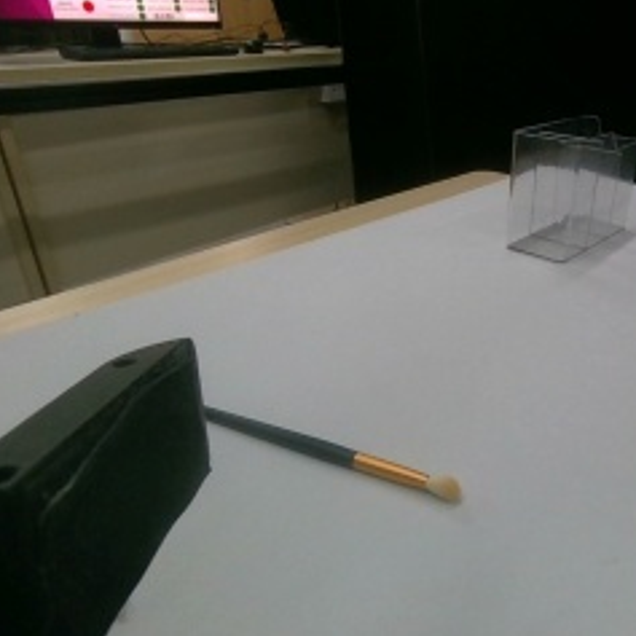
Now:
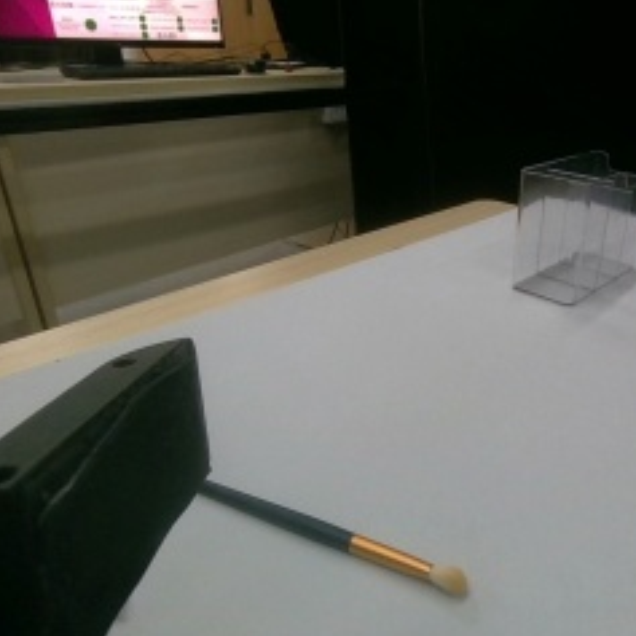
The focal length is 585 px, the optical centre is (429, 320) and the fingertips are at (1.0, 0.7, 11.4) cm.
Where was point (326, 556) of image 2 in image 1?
[329, 471]
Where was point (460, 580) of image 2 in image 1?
[454, 488]
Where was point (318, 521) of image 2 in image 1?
[322, 442]
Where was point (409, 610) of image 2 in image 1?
[407, 513]
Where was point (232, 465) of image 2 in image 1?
[238, 400]
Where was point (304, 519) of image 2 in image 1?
[309, 440]
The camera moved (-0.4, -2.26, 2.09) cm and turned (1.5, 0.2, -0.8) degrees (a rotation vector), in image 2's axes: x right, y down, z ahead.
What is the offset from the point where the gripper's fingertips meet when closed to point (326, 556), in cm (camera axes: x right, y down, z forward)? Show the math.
Match in image 1: (329, 471)
Lens distortion: small
Without the rotation = (329, 471) rotated by (-1.5, -0.2, 0.8) degrees = (324, 486)
Shift in y = 486 - 556 = -70 px
Pixels from centre = 486 - 320 = 166 px
Depth = (focal length · move down - pixels from centre · move ahead) / shift = (585 · (-2.26) - 166 · 2.09) / (-70) = (-1322.1 - 346.94) / (-70) = -1669.04 / (-70) = 23.8 cm
Right of the camera = (x - centre x) · depth / focal length = (326 - 429) · 23.8 / 585 = -4.2 cm
Down from the camera = (y - centre y) · depth / focal length = (556 - 320) · 23.8 / 585 = 9.6 cm
From the fingertips = (right, down, depth) - fingertips = (-4.2, 9.6, 23.8) - (1.0, 0.7, 11.4) = (-5.2, 8.9, 12.4) cm
Between the fingers? no
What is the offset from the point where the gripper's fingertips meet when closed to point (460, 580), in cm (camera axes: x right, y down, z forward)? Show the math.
Match in image 1: (454, 488)
Lens distortion: small
Without the rotation = (454, 488) rotated by (-1.5, -0.2, 0.8) degrees = (450, 505)
Shift in y = 505 - 580 = -75 px
Pixels from centre = 505 - 320 = 185 px
Depth = (focal length · move down - pixels from centre · move ahead) / shift = (585 · (-2.26) - 185 · 2.09) / (-75) = (-1322.1 - 386.65) / (-75) = -1708.75 / (-75) = 22.8 cm
Right of the camera = (x - centre x) · depth / focal length = (460 - 429) · 22.8 / 585 = 1.2 cm
Down from the camera = (y - centre y) · depth / focal length = (580 - 320) · 22.8 / 585 = 10.1 cm
From the fingertips = (right, down, depth) - fingertips = (1.2, 10.1, 22.8) - (1.0, 0.7, 11.4) = (0.2, 9.4, 11.4) cm
Between the fingers? no
